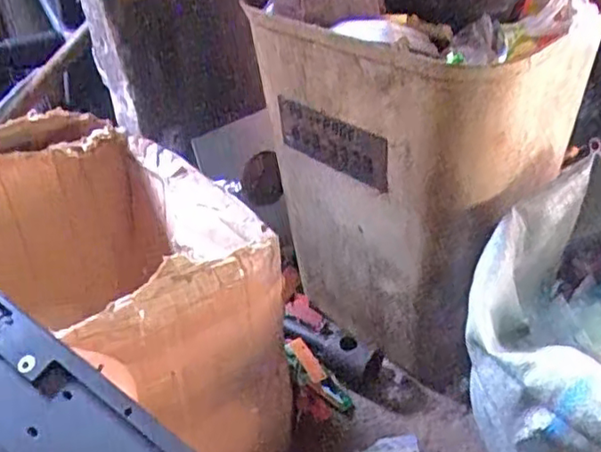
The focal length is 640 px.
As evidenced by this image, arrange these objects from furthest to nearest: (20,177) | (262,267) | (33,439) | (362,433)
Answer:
(362,433) → (20,177) → (262,267) → (33,439)

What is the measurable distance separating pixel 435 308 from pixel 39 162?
1.729ft

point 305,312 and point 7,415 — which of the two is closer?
point 7,415

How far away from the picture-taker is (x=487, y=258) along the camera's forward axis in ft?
2.070

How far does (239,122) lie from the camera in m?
1.041

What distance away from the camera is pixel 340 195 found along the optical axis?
0.792m

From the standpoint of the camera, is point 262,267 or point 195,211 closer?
point 262,267

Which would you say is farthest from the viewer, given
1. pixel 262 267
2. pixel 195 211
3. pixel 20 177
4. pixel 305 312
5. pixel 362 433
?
pixel 305 312

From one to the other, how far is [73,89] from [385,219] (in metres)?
0.740

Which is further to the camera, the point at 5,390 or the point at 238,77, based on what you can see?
the point at 238,77

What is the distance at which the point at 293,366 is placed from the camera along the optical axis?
2.991 feet

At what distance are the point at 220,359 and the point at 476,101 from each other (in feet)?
1.139

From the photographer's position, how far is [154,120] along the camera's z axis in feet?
3.263

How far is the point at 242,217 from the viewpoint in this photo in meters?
0.653

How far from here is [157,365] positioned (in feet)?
1.919

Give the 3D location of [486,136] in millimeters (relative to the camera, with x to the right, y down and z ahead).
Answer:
(177, -85, 613)

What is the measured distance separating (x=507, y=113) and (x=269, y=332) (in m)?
0.315

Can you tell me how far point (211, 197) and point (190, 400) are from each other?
21.5cm

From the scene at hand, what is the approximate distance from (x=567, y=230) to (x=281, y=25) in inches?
14.66

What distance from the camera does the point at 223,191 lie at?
2.309 feet

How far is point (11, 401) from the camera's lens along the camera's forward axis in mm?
363

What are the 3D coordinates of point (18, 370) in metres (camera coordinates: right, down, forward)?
(-0.165, 0.084, 0.372)

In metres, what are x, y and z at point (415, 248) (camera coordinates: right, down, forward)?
(0.136, 0.026, 0.767)
